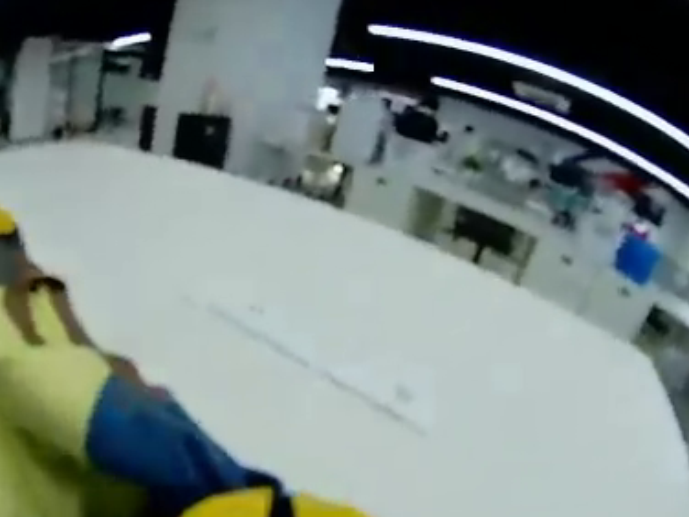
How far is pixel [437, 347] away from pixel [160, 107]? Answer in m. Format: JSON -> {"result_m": 3.23}
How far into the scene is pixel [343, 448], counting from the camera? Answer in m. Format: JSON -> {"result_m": 0.28}
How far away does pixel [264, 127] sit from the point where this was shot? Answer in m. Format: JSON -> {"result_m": 2.86}
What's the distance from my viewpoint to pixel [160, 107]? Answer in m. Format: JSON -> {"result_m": 2.86}
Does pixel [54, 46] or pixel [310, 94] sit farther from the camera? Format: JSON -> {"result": "pixel [54, 46]"}
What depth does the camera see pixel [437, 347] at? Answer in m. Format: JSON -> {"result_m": 0.48}
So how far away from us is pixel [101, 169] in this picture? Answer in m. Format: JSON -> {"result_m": 1.01}
